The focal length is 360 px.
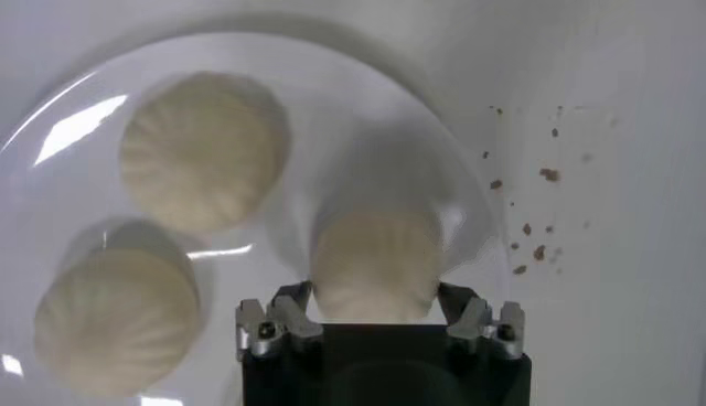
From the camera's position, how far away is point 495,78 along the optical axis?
0.245 metres

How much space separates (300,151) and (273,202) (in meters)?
0.037

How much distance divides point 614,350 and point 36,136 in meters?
0.417

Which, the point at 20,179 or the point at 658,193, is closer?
the point at 20,179

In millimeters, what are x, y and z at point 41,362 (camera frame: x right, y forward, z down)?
(-183, 208, 91)

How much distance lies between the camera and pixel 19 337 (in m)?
0.216

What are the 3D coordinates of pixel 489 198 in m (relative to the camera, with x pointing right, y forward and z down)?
(0.092, 0.251, -0.005)

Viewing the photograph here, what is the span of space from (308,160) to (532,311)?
19.6 centimetres

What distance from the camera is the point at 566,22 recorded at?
0.248 metres

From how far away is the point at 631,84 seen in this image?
258 millimetres

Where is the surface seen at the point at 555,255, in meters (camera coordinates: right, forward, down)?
(0.146, 0.264, 0.037)

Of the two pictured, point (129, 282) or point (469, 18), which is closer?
point (129, 282)

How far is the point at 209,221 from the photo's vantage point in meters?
0.217

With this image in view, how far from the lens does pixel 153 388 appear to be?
9.18 inches

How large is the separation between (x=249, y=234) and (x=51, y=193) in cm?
11.5

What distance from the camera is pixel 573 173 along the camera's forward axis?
0.849 feet

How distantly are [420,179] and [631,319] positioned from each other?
20.3 cm

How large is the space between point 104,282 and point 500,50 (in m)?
0.288

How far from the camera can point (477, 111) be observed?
245 millimetres

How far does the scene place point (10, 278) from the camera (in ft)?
0.692

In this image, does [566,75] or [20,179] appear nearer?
[20,179]
